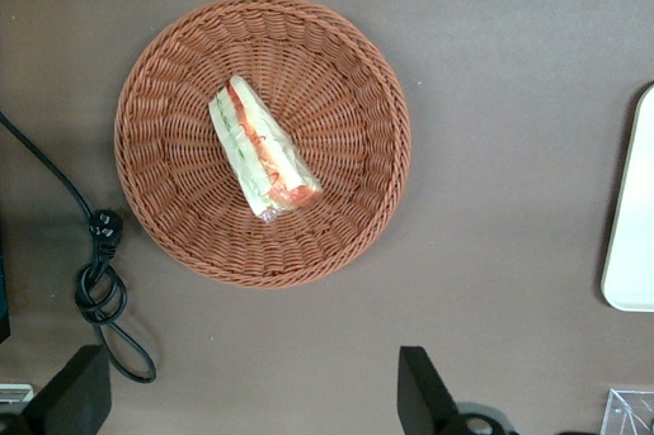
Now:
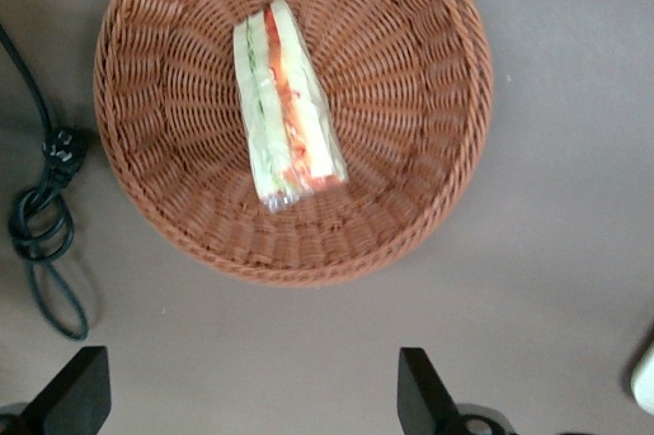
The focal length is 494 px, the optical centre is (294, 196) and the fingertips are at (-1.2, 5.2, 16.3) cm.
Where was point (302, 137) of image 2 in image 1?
[274, 165]
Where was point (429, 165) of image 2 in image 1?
[379, 162]
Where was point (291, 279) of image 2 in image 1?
[301, 277]
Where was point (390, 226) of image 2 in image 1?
[364, 216]
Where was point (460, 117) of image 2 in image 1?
[388, 121]
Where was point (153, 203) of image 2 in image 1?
[182, 248]
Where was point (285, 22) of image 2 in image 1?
[242, 90]
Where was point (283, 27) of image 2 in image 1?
[242, 94]
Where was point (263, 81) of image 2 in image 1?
[238, 135]
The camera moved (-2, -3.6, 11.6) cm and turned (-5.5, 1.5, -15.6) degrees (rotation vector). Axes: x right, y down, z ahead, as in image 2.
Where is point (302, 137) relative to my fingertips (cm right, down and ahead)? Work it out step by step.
Match in image 1: (274, 165)
Lens distortion: small
Without the rotation = (274, 165) rotated by (5.5, -1.5, 15.6) degrees = (277, 111)
Shift in y = 111 - 137 = -26 px
Pixels from centre = 111 - 196 = -85 px
Depth = (focal length * move down - pixels from centre * move ahead) / shift = (494 * (-3.6) - (-85) * 11.6) / (-26) = (-1778.4 - (-986)) / (-26) = -792.4 / (-26) = 30.5 cm
Right of the camera = (x - centre x) * depth / focal length = (302 - 294) * 30.5 / 494 = 0.5 cm
Down from the camera = (y - centre y) * depth / focal length = (137 - 196) * 30.5 / 494 = -3.6 cm
From the fingertips = (right, down, depth) - fingertips = (0.5, -3.6, 30.5) - (-1.2, 5.2, 16.3) = (1.7, -8.8, 14.2) cm
Between the fingers? no
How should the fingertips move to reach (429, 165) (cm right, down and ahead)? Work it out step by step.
Match in image 1: (379, 162)
Lens distortion: small
Without the rotation = (379, 162) rotated by (5.5, -1.5, 15.6) degrees = (379, 137)
Shift in x = 379 - 429 = -50 px
Pixels from centre = 379 - 294 = 85 px
Depth = (focal length * move right - pixels from centre * move ahead) / shift = (494 * (-2) - 85 * 11.6) / (-50) = (-988 - 986) / (-50) = -1974 / (-50) = 39.5 cm
Right of the camera = (x - centre x) * depth / focal length = (429 - 294) * 39.5 / 494 = 10.8 cm
Down from the camera = (y - centre y) * depth / focal length = (165 - 196) * 39.5 / 494 = -2.5 cm
From the fingertips = (right, down, depth) - fingertips = (10.8, -2.5, 39.5) - (-1.2, 5.2, 16.3) = (12.0, -7.7, 23.2) cm
Between the fingers? no
